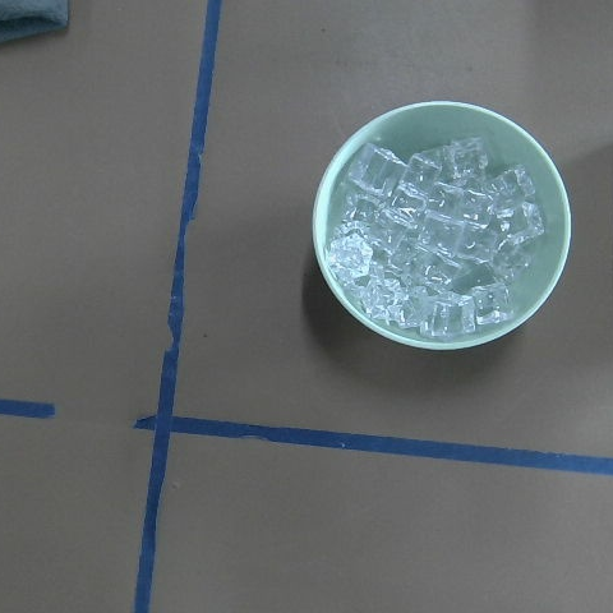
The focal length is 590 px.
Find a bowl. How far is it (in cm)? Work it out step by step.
Pixel: (413, 128)
Opposite edges: (313, 225), (570, 225)
Apparent size = 570 − 313 = 257 px
Physical size ≈ 13.7 cm
Depth = focal length × physical size / apparent size = 590 × 13.7 / 257 = 31.5 cm
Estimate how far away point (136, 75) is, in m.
0.40
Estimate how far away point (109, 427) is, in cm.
37.6
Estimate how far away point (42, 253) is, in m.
0.39
